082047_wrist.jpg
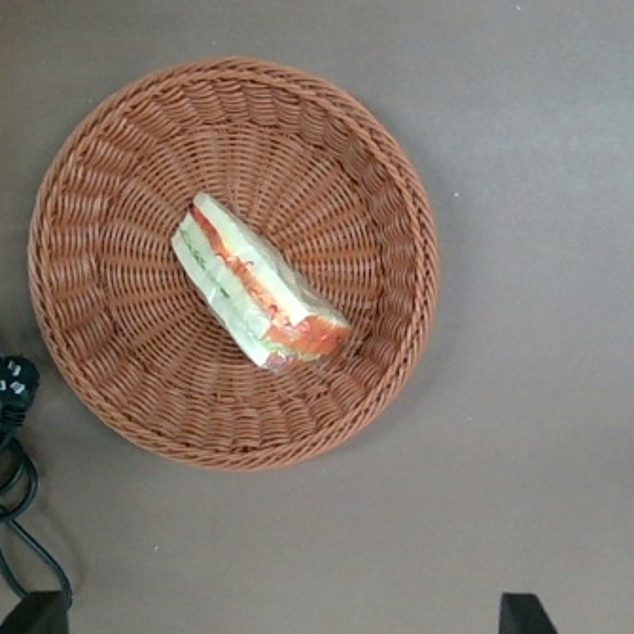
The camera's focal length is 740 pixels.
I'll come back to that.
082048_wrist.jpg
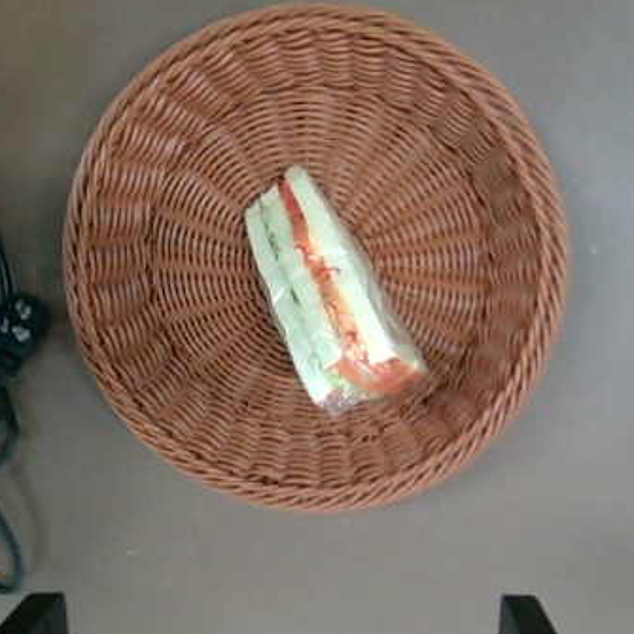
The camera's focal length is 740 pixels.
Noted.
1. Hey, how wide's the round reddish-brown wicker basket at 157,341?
about 29.0 centimetres
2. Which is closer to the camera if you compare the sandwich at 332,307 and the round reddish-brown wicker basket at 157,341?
the sandwich
